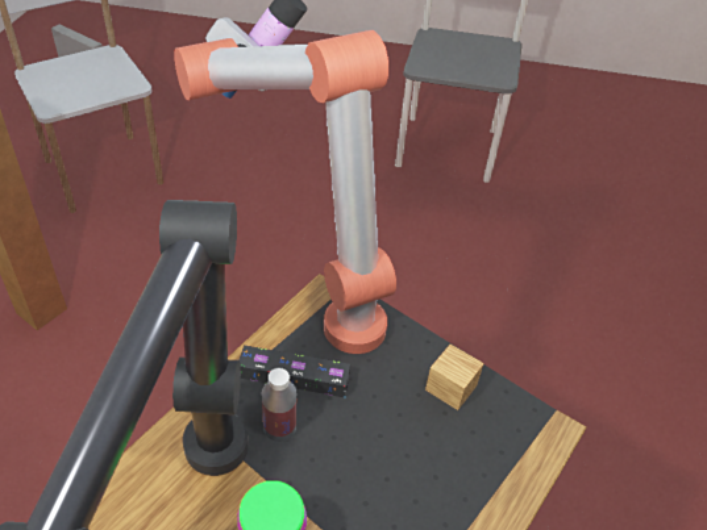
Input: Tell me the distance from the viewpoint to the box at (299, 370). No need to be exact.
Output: ~46 inches
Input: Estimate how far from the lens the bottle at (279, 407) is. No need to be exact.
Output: ~41 inches
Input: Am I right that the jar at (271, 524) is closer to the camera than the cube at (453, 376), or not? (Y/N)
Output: Y
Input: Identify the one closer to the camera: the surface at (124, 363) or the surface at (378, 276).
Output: the surface at (124, 363)
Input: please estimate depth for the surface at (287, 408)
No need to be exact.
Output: ~41 inches
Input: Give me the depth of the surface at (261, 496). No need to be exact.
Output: ~35 inches
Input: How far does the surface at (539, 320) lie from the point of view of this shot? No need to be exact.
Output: ~99 inches
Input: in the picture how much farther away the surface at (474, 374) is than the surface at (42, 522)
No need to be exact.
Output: ~19 inches
